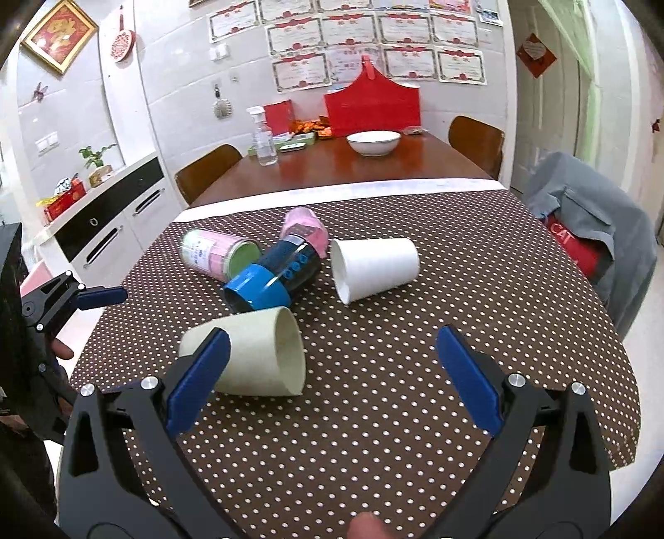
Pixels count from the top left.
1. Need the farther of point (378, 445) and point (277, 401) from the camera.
Point (277, 401)
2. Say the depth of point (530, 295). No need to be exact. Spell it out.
Ten inches
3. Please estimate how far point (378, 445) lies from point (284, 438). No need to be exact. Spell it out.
Three inches
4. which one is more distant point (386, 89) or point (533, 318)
Point (386, 89)
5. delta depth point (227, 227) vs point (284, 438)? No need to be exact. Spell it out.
Thirteen inches
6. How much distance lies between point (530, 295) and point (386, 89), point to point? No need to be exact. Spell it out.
Thirty-nine inches
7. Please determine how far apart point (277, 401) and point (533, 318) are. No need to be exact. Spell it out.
Twelve inches
